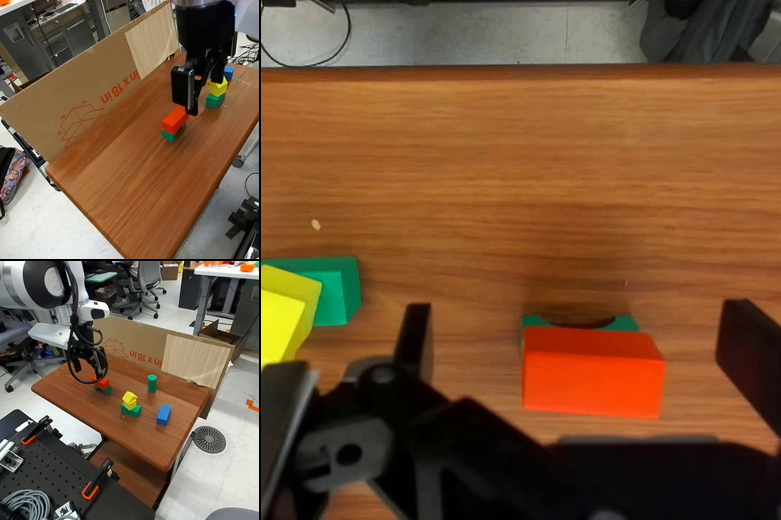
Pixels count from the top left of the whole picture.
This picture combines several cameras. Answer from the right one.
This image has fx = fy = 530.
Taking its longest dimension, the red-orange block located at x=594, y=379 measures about 6.4 centimetres.
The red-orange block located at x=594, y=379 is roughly 3.9 centimetres across.
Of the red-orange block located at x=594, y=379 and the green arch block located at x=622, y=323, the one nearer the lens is the red-orange block.
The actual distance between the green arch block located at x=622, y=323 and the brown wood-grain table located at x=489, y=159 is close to 11.3 centimetres.
